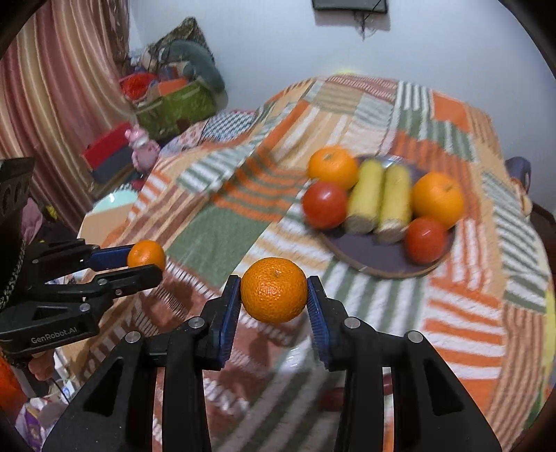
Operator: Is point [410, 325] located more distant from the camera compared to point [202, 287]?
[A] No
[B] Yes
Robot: [A] No
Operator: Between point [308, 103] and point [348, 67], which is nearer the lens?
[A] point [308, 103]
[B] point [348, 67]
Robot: [A] point [308, 103]
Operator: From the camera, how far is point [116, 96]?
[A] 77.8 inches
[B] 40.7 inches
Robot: [B] 40.7 inches
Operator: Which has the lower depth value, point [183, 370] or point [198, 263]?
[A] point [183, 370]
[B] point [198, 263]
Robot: [A] point [183, 370]
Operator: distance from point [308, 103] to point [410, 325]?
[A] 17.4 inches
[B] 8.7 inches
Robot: [A] 17.4 inches
